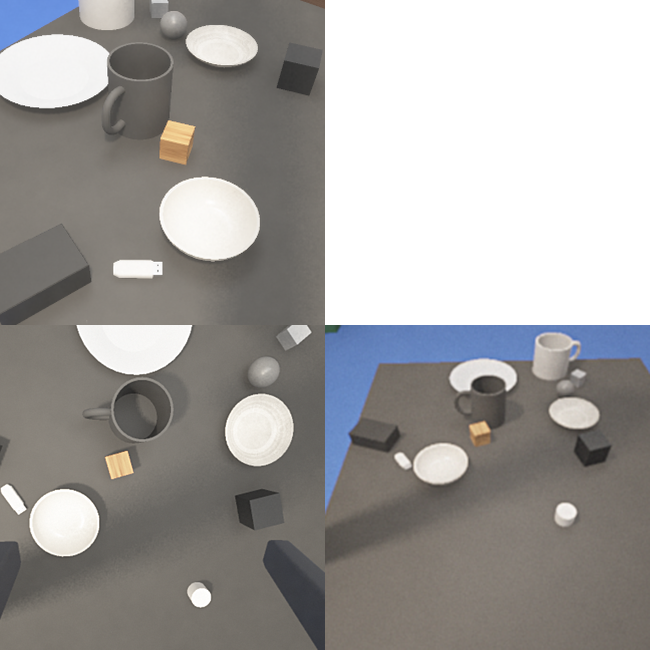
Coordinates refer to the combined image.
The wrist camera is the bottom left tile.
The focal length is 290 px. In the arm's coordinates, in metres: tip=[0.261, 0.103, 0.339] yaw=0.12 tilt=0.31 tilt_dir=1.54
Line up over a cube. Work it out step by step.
Cube: at (118, 465)
Where the gripper would land: (107, 470)
Offset right in the picture ≈ 0.016 m
Offset up in the picture ≈ 0.009 m
Picture right, in the arm's axes = (cos(yaw), sin(yaw)) = (cos(0.12), sin(0.12)) = (0.993, 0.120)
Picture up, in the arm's axes = (-sin(yaw), cos(yaw)) = (-0.120, 0.993)
Move = offset right × picture right + offset up × picture up = 0.016 × (0.993, 0.120) + 0.009 × (-0.120, 0.993) = (0.015, 0.011) m
Target = tip + move = (0.261, 0.103) + (0.015, 0.011) = (0.276, 0.114) m
Length of the move = √(0.015² + 0.011²) = 0.019 m
Lined up to begin with (within 0.02 m)? 0.019 < 0.02, so yes
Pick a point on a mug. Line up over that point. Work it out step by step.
Mug: at (137, 410)
Where the gripper would land: (107, 470)
Offset right in the picture ≈ 0.046 m
Offset up in the picture ≈ 0.090 m
Picture right, in the arm's axes = (cos(yaw), sin(yaw)) = (cos(0.12), sin(0.12)) = (0.993, 0.120)
Picture up, in the arm's axes = (-sin(yaw), cos(yaw)) = (-0.120, 0.993)
Move = offset right × picture right + offset up × picture up = 0.046 × (0.993, 0.120) + 0.090 × (-0.120, 0.993) = (0.035, 0.095) m
Target = tip + move = (0.261, 0.103) + (0.035, 0.095) = (0.296, 0.198) m
Length of the move = √(0.035² + 0.095²) = 0.101 m
Lined up to begin with (within 0.02 m)? 0.101 ≥ 0.02, so no
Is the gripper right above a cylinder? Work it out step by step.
Cylinder: at (199, 594)
Where the gripper would land: (107, 470)
Offset right in the picture ≈ 0.146 m
Offset up in the picture ≈ -0.197 m
Picture right, in the arm's axes = (cos(yaw), sin(yaw)) = (cos(0.12), sin(0.12)) = (0.993, 0.120)
Picture up, in the arm's axes = (-sin(yaw), cos(yaw)) = (-0.120, 0.993)
Move = offset right × picture right + offset up × picture up = 0.146 × (0.993, 0.120) + (-0.197) × (-0.120, 0.993) = (0.169, -0.178) m
Target = tip + move = (0.261, 0.103) + (0.169, -0.178) = (0.430, -0.075) m
Length of the move = √(0.169² + (-0.178)²) = 0.245 m
Lined up (within 0.02 m)? 0.245 ≥ 0.02, so no
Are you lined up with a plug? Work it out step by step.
Plug: at (12, 498)
Where the gripper would land: (107, 470)
Offset right in the picture ≈ -0.141 m
Offset up in the picture ≈ -0.042 m
Picture right, in the arm's axes = (cos(yaw), sin(yaw)) = (cos(0.12), sin(0.12)) = (0.993, 0.120)
Picture up, in the arm's axes = (-sin(yaw), cos(yaw)) = (-0.120, 0.993)
Move = offset right × picture right + offset up × picture up = -0.141 × (0.993, 0.120) + (-0.042) × (-0.120, 0.993) = (-0.135, -0.059) m
Target = tip + move = (0.261, 0.103) + (-0.135, -0.059) = (0.126, 0.044) m
Length of the move = √((-0.135)² + (-0.059)²) = 0.147 m
Lined up (within 0.02 m)? 0.147 ≥ 0.02, so no
